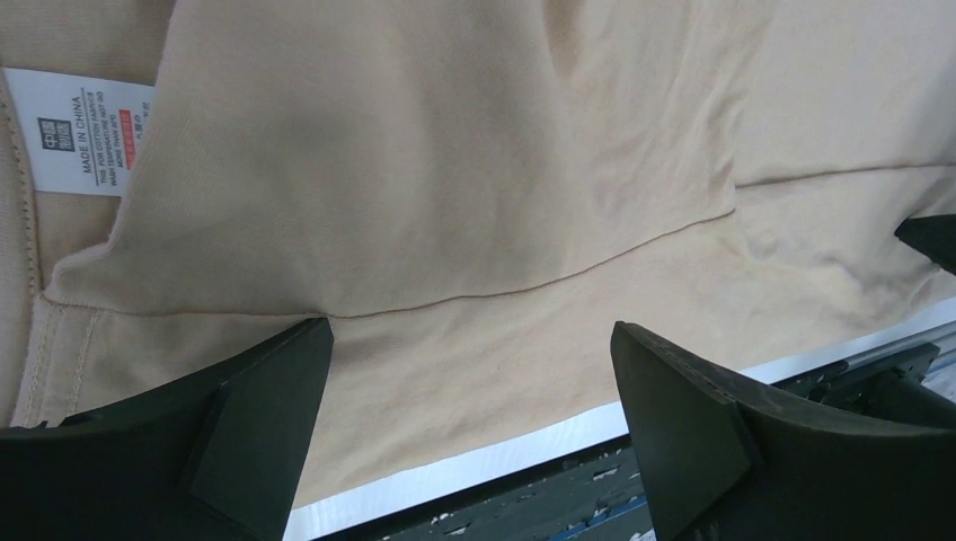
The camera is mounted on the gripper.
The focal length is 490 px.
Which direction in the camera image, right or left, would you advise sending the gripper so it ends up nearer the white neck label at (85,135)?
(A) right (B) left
B
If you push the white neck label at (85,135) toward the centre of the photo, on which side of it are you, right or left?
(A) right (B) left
B
